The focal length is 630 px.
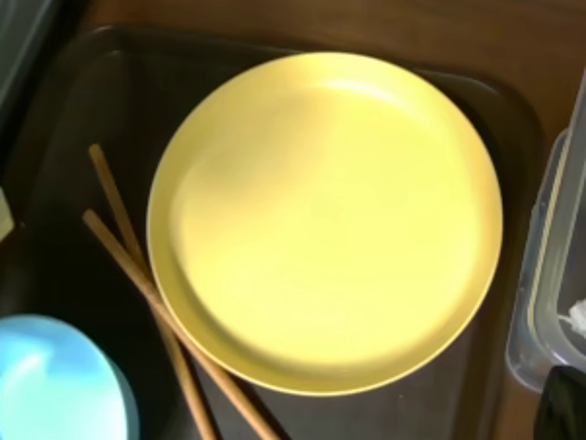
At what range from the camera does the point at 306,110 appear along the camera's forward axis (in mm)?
370

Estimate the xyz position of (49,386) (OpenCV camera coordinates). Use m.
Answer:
(-0.140, 0.095, 0.352)

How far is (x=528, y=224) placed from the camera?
0.339 m

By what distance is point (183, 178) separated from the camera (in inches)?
14.37

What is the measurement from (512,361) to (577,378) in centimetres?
24.5

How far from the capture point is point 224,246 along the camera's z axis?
35.8cm

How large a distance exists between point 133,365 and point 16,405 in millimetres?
74

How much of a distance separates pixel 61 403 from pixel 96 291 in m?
0.066

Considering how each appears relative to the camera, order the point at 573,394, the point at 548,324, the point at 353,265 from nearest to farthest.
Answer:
the point at 573,394 < the point at 548,324 < the point at 353,265

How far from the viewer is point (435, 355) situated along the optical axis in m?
0.313

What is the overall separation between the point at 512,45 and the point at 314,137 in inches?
4.82

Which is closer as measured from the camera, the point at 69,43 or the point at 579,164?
the point at 579,164

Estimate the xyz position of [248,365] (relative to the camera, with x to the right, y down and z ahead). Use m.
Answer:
(-0.024, 0.075, 0.334)

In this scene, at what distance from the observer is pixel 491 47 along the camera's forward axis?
1.211ft

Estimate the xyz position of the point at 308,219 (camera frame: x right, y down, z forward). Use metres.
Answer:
(0.008, -0.001, 0.356)

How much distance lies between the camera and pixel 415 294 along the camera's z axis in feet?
1.105

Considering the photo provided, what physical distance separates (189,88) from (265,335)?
15.9 cm

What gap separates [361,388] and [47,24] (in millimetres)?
294

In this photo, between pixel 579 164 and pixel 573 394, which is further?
pixel 579 164

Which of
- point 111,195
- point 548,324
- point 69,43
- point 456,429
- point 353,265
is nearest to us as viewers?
point 548,324

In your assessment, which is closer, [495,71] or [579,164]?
[579,164]

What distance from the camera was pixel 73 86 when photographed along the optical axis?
1.315 feet

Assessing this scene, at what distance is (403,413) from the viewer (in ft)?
1.071
